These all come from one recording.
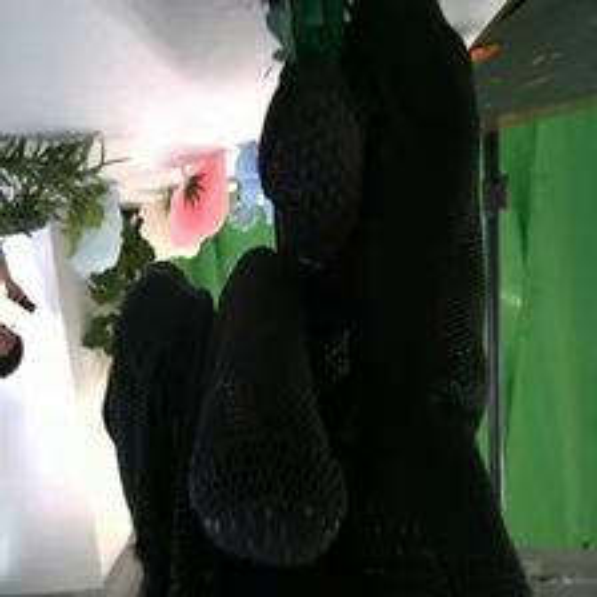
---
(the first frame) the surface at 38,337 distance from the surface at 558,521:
3.51 m
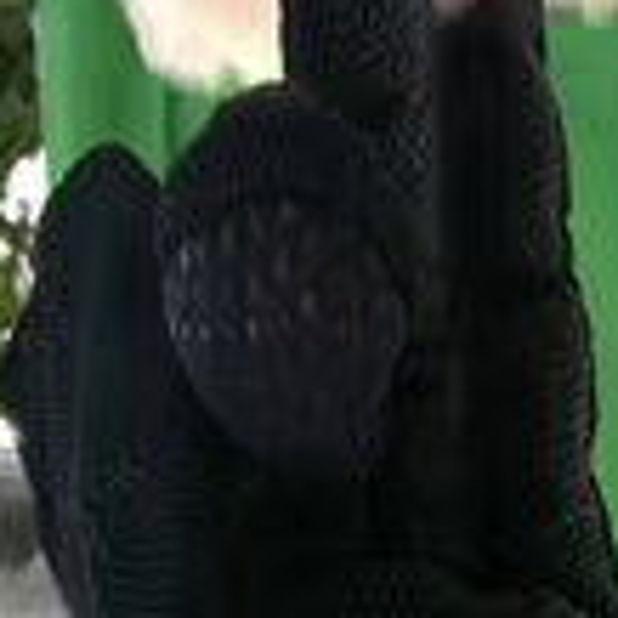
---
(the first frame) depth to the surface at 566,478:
1.34 m
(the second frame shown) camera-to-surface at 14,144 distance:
2.70 m
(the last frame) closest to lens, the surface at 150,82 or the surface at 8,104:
The surface at 150,82
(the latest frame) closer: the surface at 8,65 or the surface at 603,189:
The surface at 603,189
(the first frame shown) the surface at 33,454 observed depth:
2.51 m
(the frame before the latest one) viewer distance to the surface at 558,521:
1.38 m
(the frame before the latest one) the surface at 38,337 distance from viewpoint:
2.43 m
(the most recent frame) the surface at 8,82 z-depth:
2.62 m
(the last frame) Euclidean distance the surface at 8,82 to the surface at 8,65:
0.04 m
